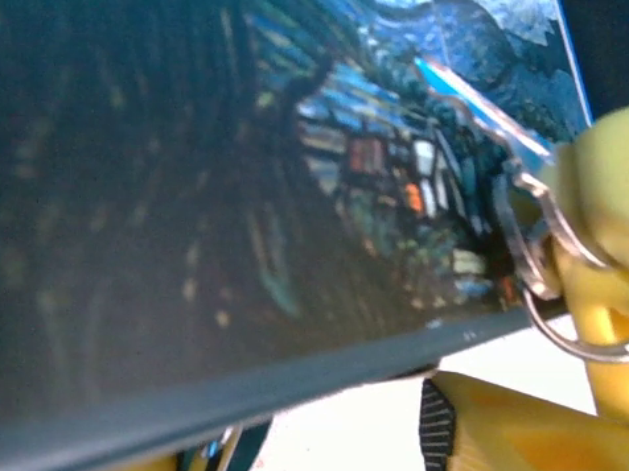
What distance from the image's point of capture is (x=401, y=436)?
6.38 inches

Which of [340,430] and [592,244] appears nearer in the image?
[592,244]

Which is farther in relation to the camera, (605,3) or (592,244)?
(605,3)

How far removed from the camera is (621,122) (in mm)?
54

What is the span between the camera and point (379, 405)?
158mm

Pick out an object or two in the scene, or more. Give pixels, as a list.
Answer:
- key (473, 110)

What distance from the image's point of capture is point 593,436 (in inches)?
2.70

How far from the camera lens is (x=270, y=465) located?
0.400 ft

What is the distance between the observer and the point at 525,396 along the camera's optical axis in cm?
8.0

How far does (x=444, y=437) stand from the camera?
0.078 meters

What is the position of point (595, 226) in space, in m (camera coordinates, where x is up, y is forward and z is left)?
(0.001, 0.051, -0.028)

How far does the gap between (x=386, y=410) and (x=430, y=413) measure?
7.8 cm

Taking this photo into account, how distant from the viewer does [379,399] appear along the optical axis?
15.9 centimetres

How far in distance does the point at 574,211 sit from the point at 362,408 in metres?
0.112

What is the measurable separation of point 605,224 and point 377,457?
0.121m

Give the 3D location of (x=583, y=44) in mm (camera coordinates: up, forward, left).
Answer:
(222, 587, -311)

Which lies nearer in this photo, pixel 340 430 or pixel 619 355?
pixel 619 355
